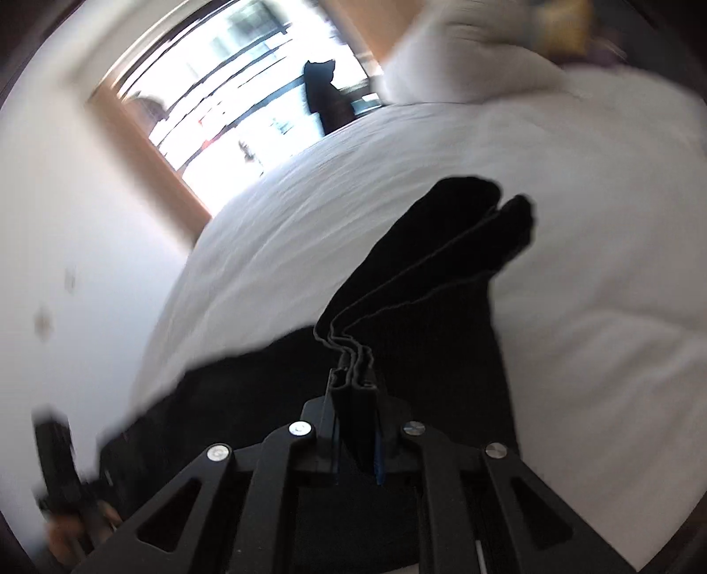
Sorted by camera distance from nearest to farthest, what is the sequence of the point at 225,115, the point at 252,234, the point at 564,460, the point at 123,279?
the point at 564,460 → the point at 252,234 → the point at 123,279 → the point at 225,115

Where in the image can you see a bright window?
[248,102]

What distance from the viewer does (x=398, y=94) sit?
84.8cm

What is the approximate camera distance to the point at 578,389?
130 millimetres

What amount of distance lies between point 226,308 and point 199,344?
0.075 metres

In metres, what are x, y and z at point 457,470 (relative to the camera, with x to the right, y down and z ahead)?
(0.025, 0.040, 0.054)

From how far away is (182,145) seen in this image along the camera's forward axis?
6.911ft

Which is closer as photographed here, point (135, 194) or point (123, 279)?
point (123, 279)

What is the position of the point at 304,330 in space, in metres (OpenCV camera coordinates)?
(-0.054, 0.023, 0.283)

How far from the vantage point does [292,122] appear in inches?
93.01

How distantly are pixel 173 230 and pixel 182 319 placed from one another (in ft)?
6.574

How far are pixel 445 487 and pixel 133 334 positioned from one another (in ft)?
5.297

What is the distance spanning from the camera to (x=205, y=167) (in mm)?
2264

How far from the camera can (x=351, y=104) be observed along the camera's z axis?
152.4cm

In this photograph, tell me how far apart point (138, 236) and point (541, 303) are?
215.1 centimetres

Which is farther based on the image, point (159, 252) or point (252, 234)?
point (159, 252)

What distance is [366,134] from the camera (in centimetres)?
70.6

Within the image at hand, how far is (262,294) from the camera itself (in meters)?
0.372
